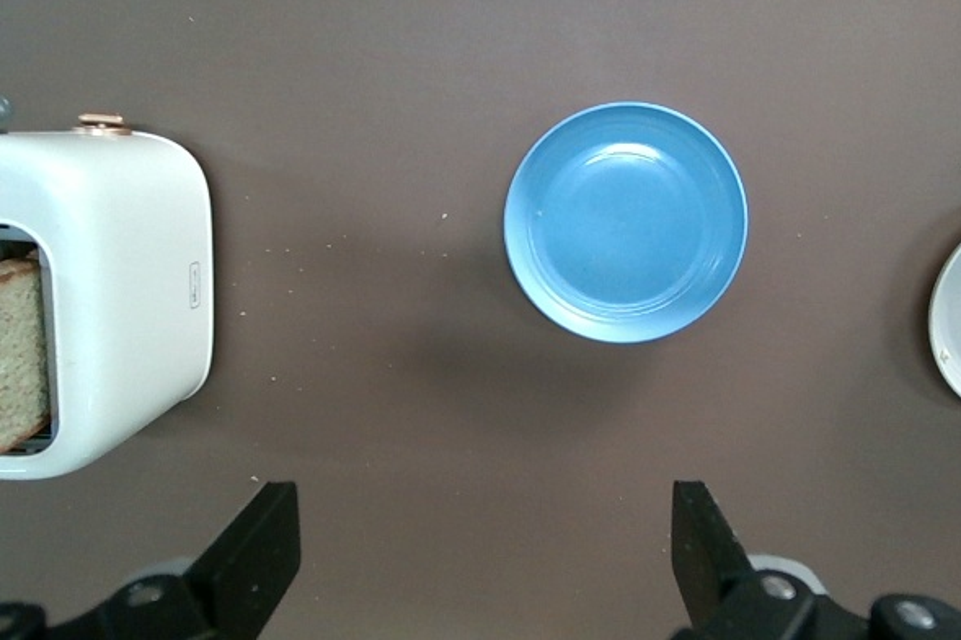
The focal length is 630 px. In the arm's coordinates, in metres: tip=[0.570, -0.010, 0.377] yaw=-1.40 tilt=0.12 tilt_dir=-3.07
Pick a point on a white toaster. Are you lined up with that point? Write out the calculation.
White toaster: pixel (110, 200)
Going straight down, the gripper lands at: (520, 238)
Error right in the picture ~ -0.261 m
Error up in the picture ~ 0.051 m
Picture right, in the arm's axes = (cos(yaw), sin(yaw)) = (cos(-1.40), sin(-1.40)) = (0.170, -0.985)
Picture up, in the arm's axes = (-sin(yaw), cos(yaw)) = (0.985, 0.170)
Move = error right * picture right + error up * picture up = -0.261 * (0.170, -0.985) + 0.051 * (0.985, 0.170) = (0.006, 0.266) m
Goal = tip + move = (0.570, -0.010) + (0.006, 0.266) = (0.576, 0.256) m
Distance to move = sqrt(0.006**2 + 0.266**2) = 0.266 m
Lined up (within 0.02 m)? 0.266 >= 0.02, so no
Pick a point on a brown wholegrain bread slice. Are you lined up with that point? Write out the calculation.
Brown wholegrain bread slice: pixel (23, 342)
Going straight down, the gripper lands at: (520, 238)
Error right in the picture ~ -0.302 m
Error up in the picture ~ -0.030 m
Picture right, in the arm's axes = (cos(yaw), sin(yaw)) = (cos(-1.40), sin(-1.40)) = (0.170, -0.985)
Picture up, in the arm's axes = (-sin(yaw), cos(yaw)) = (0.985, 0.170)
Move = error right * picture right + error up * picture up = -0.302 * (0.170, -0.985) + (-0.030) * (0.985, 0.170) = (-0.081, 0.292) m
Goal = tip + move = (0.570, -0.010) + (-0.081, 0.292) = (0.489, 0.282) m
Distance to move = sqrt((-0.081)**2 + 0.292**2) = 0.303 m
Lined up (within 0.02 m)? 0.303 >= 0.02, so no
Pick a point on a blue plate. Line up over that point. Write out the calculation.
Blue plate: pixel (625, 214)
Going straight down, the gripper lands at: (520, 238)
Error right in the picture ~ 0.088 m
Error up in the picture ~ 0.016 m
Picture right, in the arm's axes = (cos(yaw), sin(yaw)) = (cos(-1.40), sin(-1.40)) = (0.170, -0.985)
Picture up, in the arm's axes = (-sin(yaw), cos(yaw)) = (0.985, 0.170)
Move = error right * picture right + error up * picture up = 0.088 * (0.170, -0.985) + 0.016 * (0.985, 0.170) = (0.031, -0.084) m
Goal = tip + move = (0.570, -0.010) + (0.031, -0.084) = (0.601, -0.094) m
Distance to move = sqrt(0.031**2 + (-0.084)**2) = 0.090 m
Lined up before the move (within 0.02 m)? 0.090 >= 0.02, so no
